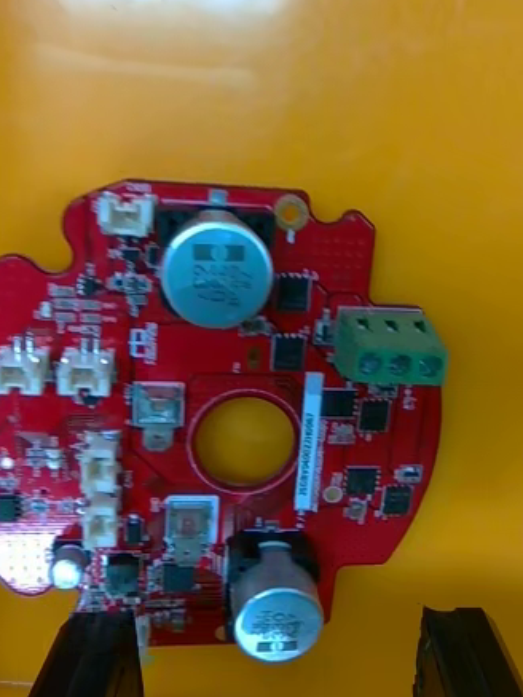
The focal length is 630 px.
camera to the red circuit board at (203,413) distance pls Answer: about 11.4 cm
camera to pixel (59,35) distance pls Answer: about 10.1 cm
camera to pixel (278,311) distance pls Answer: about 10.9 cm
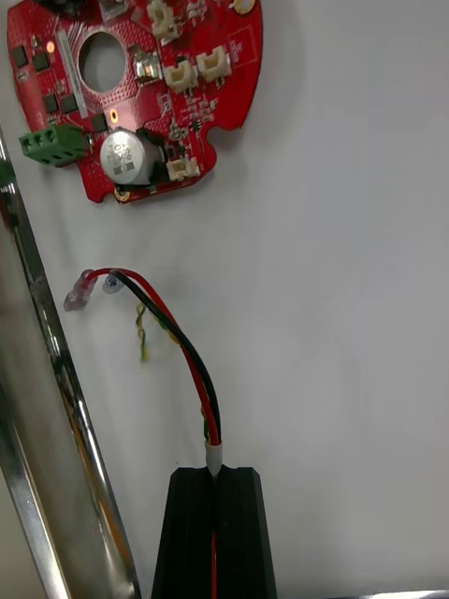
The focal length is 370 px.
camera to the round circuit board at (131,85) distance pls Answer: about 12.0 cm
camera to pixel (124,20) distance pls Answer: about 11.5 cm
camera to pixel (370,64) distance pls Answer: about 12.0 cm
